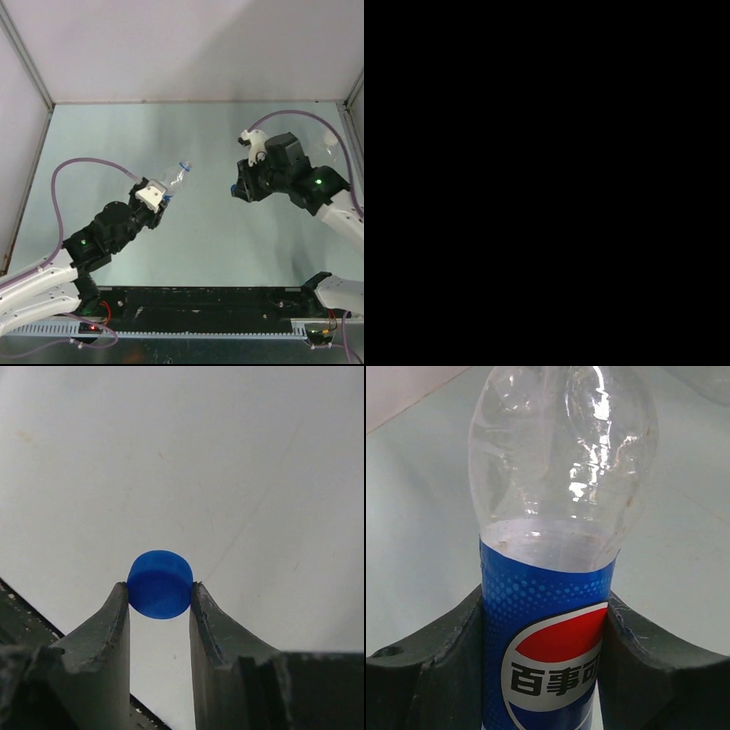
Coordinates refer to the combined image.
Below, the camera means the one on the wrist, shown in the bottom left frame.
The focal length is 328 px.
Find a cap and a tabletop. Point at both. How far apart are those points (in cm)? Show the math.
Cap: pixel (161, 584), depth: about 13.3 cm
Tabletop: pixel (294, 480), depth: about 33.2 cm
Offset across the image: about 15.8 cm
Depth offset = 33.2 - 13.3 = 19.9 cm
Distance = sqrt(offset across the image^2 + depth offset^2) = sqrt(15.8^2 + 19.9^2) = 25.4 cm
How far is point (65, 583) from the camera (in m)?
0.398
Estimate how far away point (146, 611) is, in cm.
13.9
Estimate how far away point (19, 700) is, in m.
0.038
